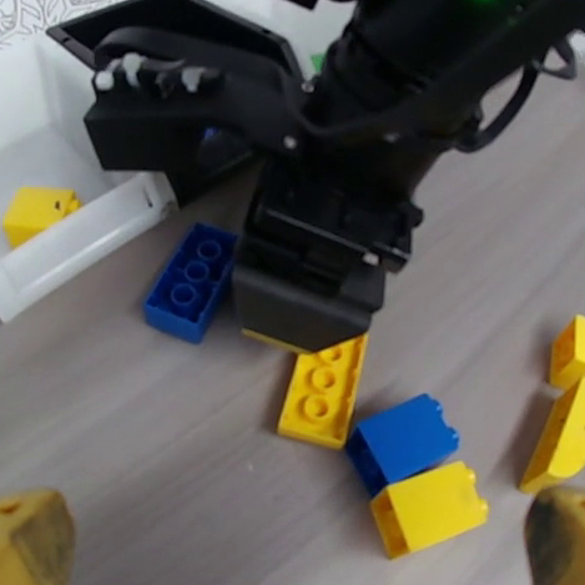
Input: After turning the picture upside down, would the yellow brick located at (318,408) end up nearer the bottom edge than the blue brick located at (190,290)?
1. yes
2. no
Output: 2
Input: If the yellow brick located at (318,408) had been mistakenly moved to exactly where the blue brick located at (190,290) is, which way would it need to go back in the image, right or left?
1. right
2. left
Output: 1
Input: If the items were listed from top to bottom as they appear in the image, would the blue brick located at (190,290) come before the yellow brick located at (318,408)?
1. yes
2. no
Output: 1
Input: If the wrist camera were aimed at the blue brick located at (190,290), which way should it pan to aim at the yellow brick located at (318,408), right or left?
1. left
2. right
Output: 2
